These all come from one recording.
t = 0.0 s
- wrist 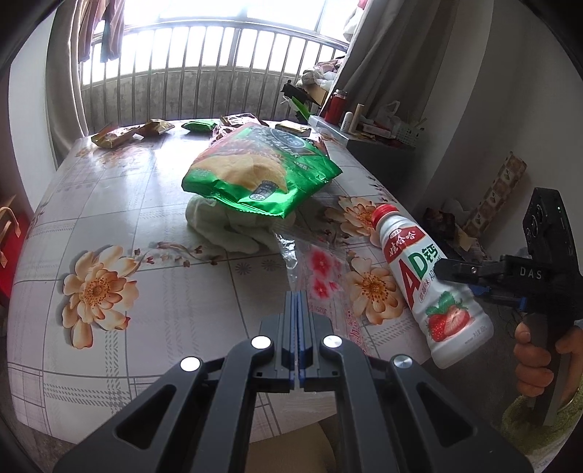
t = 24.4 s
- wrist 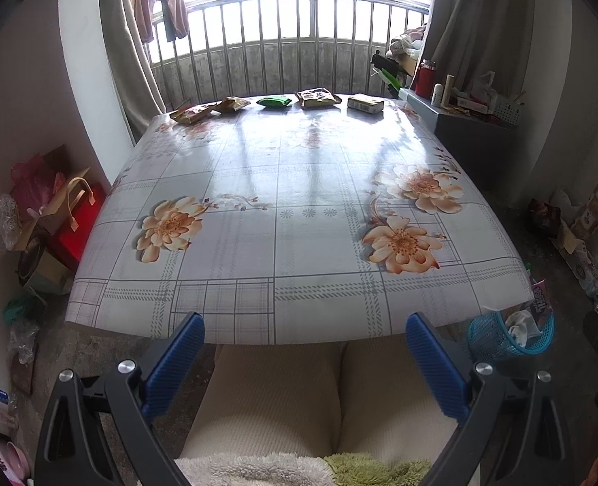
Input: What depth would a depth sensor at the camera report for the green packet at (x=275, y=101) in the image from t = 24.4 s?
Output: 50.6 centimeters
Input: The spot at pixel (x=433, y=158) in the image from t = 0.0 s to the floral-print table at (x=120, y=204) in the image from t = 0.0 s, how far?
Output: 143.0 centimeters
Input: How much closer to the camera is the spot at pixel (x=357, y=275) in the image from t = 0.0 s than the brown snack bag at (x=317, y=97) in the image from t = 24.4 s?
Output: 28.7 centimeters
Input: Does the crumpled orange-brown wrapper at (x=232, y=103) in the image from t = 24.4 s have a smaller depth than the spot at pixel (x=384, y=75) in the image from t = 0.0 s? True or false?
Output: True
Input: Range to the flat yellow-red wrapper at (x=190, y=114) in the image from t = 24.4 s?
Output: 50.3 centimeters
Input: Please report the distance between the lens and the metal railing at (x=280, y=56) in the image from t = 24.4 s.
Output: 158.7 centimeters
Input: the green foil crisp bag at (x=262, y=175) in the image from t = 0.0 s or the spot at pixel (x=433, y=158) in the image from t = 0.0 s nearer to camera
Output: The green foil crisp bag at (x=262, y=175) in the image from t = 0.0 s
